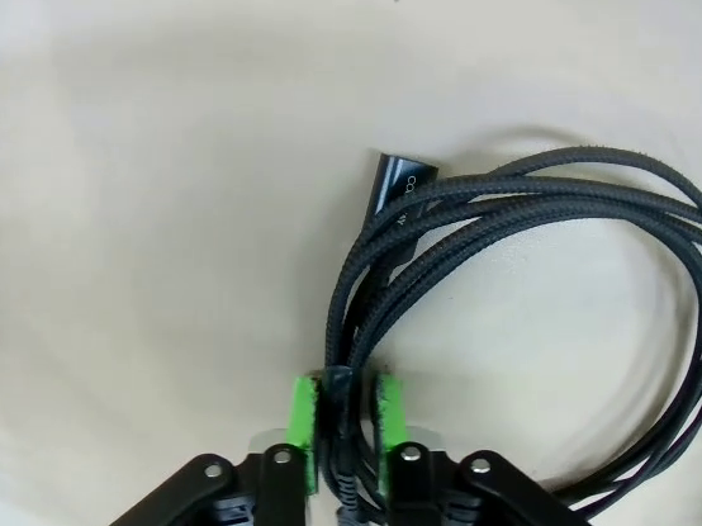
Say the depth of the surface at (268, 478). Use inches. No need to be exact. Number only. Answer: 4
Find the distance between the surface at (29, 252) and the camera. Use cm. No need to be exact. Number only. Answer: 15
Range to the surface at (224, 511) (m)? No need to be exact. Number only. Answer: 0.09
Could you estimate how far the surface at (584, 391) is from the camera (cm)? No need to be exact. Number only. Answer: 16
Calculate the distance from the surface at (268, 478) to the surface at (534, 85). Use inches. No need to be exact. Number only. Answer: 5
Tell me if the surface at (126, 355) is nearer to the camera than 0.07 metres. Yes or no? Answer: No.
